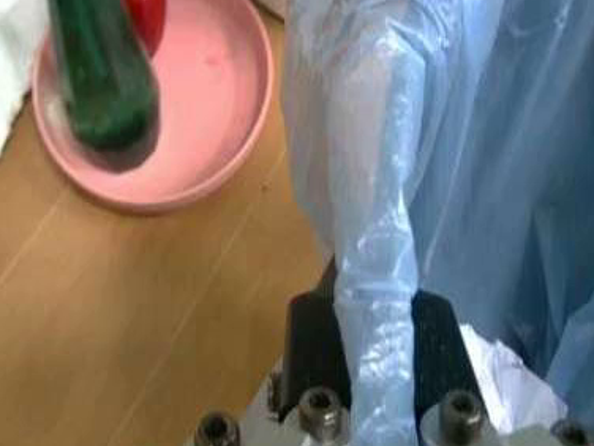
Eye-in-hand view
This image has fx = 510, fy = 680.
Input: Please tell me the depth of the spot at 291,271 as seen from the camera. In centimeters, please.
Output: Roughly 44.2 centimetres.
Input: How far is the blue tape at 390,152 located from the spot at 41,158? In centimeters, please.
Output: Not found.
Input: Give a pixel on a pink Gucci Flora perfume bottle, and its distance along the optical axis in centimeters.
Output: Not in this picture.
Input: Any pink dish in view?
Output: Yes.
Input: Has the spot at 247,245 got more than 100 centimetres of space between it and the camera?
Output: No.
